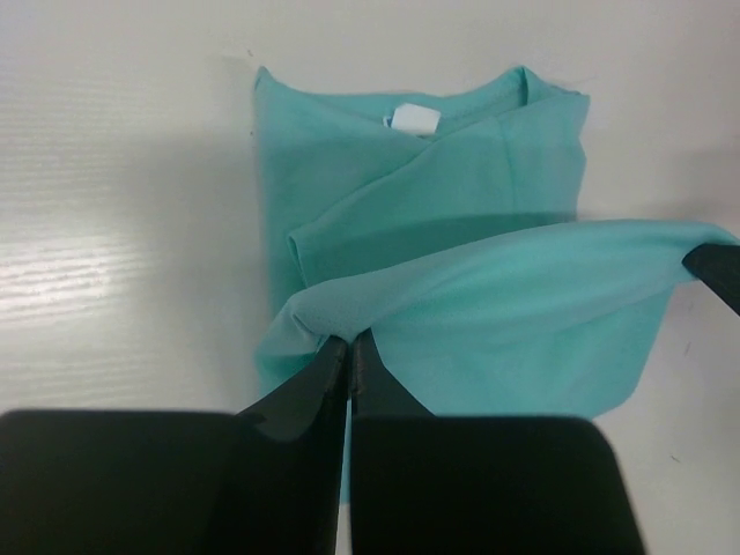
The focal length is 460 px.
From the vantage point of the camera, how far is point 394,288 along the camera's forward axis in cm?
15.3

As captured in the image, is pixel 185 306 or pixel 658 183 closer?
pixel 185 306

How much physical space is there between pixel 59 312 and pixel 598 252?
242mm

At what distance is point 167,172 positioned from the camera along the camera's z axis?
206mm

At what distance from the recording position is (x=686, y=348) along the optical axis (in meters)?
0.38

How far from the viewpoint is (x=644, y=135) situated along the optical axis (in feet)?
1.09

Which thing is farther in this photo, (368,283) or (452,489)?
(368,283)

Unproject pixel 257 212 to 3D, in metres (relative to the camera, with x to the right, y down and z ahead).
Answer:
(-0.056, -0.034, 0.224)

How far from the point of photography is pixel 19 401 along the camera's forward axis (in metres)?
0.19

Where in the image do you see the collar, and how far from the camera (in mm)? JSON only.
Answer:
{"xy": [461, 103], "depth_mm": 264}

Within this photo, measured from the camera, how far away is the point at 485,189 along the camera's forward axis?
0.27m

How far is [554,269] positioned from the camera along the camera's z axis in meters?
0.20

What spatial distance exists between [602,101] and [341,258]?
0.735ft

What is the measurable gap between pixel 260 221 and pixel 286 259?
2.2 centimetres

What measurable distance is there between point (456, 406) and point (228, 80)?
20.6 cm

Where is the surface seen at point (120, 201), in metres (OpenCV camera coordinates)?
(-0.110, -0.035, 0.199)

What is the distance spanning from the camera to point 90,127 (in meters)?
0.19

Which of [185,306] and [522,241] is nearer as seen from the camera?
[522,241]
